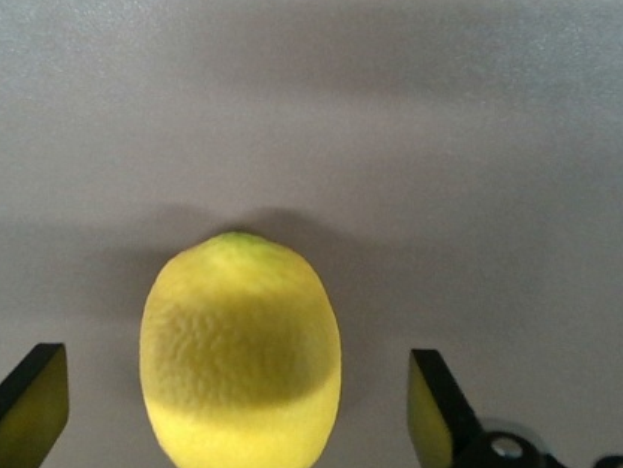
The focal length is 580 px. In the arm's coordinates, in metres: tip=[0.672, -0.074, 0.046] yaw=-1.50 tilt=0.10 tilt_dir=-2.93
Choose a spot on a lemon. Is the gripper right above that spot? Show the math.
Lemon: at (241, 362)
Where the gripper would land: (238, 376)
Gap right in the picture ~ 0.002 m
Gap up in the picture ~ 0.008 m
Picture right, in the arm's axes = (cos(yaw), sin(yaw)) = (cos(-1.50), sin(-1.50)) = (0.071, -0.997)
Picture up, in the arm's axes = (-sin(yaw), cos(yaw)) = (0.997, 0.071)
Move = gap right * picture right + gap up * picture up = 0.002 * (0.071, -0.997) + 0.008 * (0.997, 0.071) = (0.008, -0.001) m
New position = tip + move = (0.672, -0.074) + (0.008, -0.001) = (0.680, -0.075) m
Distance to move = sqrt(0.008**2 + (-0.001)**2) = 0.008 m
Lined up (within 0.02 m)? 0.008 < 0.02, so yes
